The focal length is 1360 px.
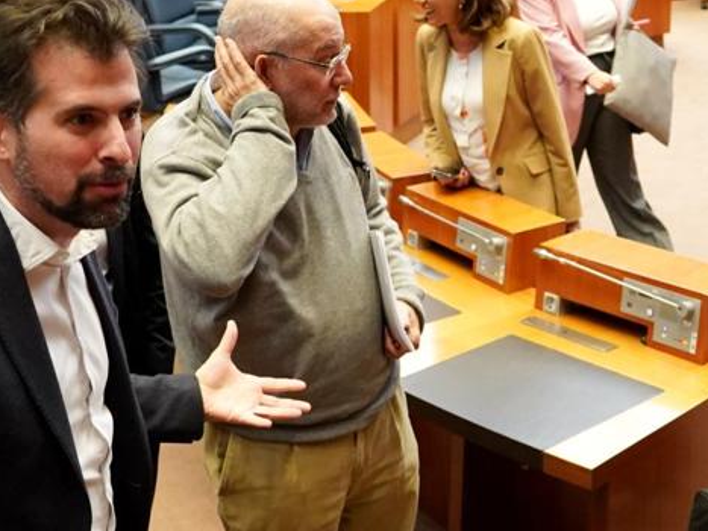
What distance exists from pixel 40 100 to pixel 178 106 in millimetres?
744

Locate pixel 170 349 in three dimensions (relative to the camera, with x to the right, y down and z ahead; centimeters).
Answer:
(-38, 18, 293)

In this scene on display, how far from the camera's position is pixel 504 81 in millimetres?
3628

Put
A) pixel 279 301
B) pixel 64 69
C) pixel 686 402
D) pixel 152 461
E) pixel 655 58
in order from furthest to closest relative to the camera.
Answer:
pixel 655 58 > pixel 686 402 > pixel 279 301 > pixel 152 461 > pixel 64 69

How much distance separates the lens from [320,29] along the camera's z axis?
2041 mm

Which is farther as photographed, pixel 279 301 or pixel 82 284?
pixel 279 301

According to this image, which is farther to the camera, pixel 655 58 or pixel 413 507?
pixel 655 58

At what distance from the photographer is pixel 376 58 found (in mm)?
5885

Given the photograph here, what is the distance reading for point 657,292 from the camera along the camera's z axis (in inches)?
110

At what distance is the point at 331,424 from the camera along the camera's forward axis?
2188 mm

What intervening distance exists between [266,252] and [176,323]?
25 centimetres

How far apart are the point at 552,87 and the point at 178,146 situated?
5.86ft

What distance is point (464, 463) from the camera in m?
3.12

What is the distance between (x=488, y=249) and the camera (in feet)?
10.6

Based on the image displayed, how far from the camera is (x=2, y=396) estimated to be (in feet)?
4.87

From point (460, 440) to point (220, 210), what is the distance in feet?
4.32

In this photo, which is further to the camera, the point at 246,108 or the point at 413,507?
the point at 413,507

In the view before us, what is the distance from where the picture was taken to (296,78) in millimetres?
2049

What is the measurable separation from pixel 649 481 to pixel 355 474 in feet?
2.03

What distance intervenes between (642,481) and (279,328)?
83cm

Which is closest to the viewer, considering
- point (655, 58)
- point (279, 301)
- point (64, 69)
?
point (64, 69)

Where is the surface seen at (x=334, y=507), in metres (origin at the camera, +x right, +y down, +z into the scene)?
(-0.03, 0.40, 2.25)

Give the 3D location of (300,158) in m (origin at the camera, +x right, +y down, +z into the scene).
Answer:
(-0.08, -0.17, 2.14)
